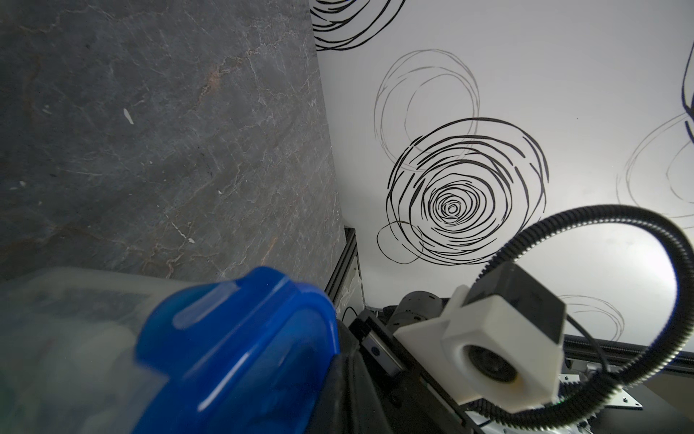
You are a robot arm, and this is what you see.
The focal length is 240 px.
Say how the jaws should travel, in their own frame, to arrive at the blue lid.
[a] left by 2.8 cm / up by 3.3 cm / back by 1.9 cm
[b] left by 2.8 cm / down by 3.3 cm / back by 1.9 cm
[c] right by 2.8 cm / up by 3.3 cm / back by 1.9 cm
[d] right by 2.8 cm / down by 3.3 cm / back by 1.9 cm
a

